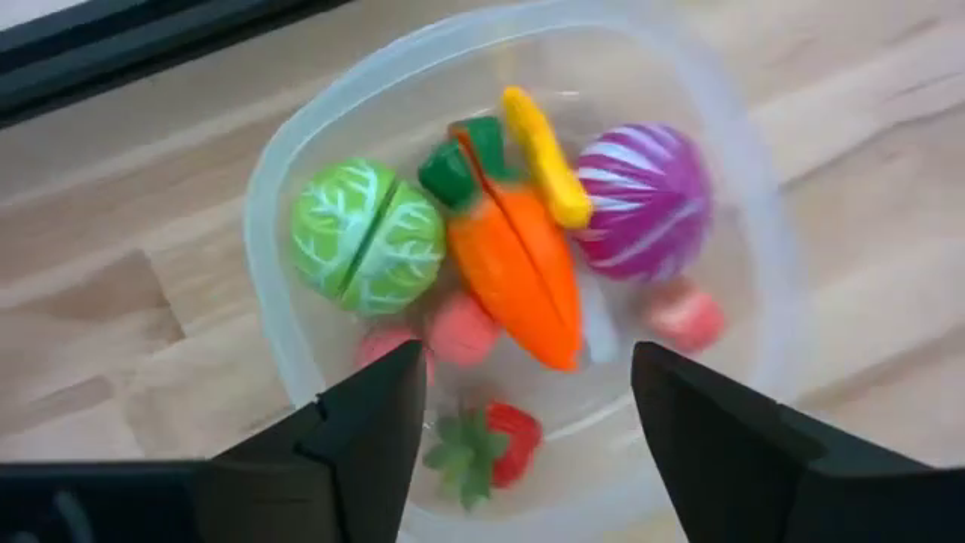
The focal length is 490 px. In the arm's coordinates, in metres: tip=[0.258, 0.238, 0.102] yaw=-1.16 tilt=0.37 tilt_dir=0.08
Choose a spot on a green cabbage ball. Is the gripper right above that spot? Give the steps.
Green cabbage ball: pixel (362, 234)
Going straight down, the gripper lands at: (493, 329)
Gap right in the image ≈ -0.043 m
Gap up in the image ≈ 0.032 m
Image right, in the arm's axes = (cos(yaw), sin(yaw)) = (cos(-1.16), sin(-1.16)) = (0.399, -0.917)
Image up, in the arm's axes = (-sin(yaw), cos(yaw)) = (0.917, 0.399)
Move = gap right × image right + gap up × image up = -0.043 × (0.399, -0.917) + 0.032 × (0.917, 0.399) = (0.012, 0.052) m
Goal = tip + move = (0.258, 0.238) + (0.012, 0.052) = (0.270, 0.290) m
Distance to move = √(0.012² + 0.052²) = 0.053 m
Lined up (within 0.02 m)? 0.053 ≥ 0.02, so no
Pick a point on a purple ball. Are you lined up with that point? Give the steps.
Purple ball: pixel (641, 196)
Going straight down, the gripper lands at: (493, 329)
Gap right in the image ≈ 0.047 m
Gap up in the image ≈ 0.045 m
Image right, in the arm's axes = (cos(yaw), sin(yaw)) = (cos(-1.16), sin(-1.16)) = (0.399, -0.917)
Image up, in the arm's axes = (-sin(yaw), cos(yaw)) = (0.917, 0.399)
Move = gap right × image right + gap up × image up = 0.047 × (0.399, -0.917) + 0.045 × (0.917, 0.399) = (0.060, -0.025) m
Goal = tip + move = (0.258, 0.238) + (0.060, -0.025) = (0.318, 0.213) m
Distance to move = √(0.060² + (-0.025)²) = 0.065 m
Lined up (within 0.02 m)? 0.065 ≥ 0.02, so no
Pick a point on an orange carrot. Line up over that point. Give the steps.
Orange carrot: pixel (522, 264)
Going straight down, the gripper lands at: (493, 329)
Gap right in the image ≈ 0.008 m
Gap up in the image ≈ 0.023 m
Image right, in the arm's axes = (cos(yaw), sin(yaw)) = (cos(-1.16), sin(-1.16)) = (0.399, -0.917)
Image up, in the arm's axes = (-sin(yaw), cos(yaw)) = (0.917, 0.399)
Move = gap right × image right + gap up × image up = 0.008 × (0.399, -0.917) + 0.023 × (0.917, 0.399) = (0.024, 0.002) m
Goal = tip + move = (0.258, 0.238) + (0.024, 0.002) = (0.282, 0.240) m
Distance to move = √(0.024² + 0.002²) = 0.024 m
Lined up to begin with (within 0.02 m)? 0.024 ≥ 0.02, so no
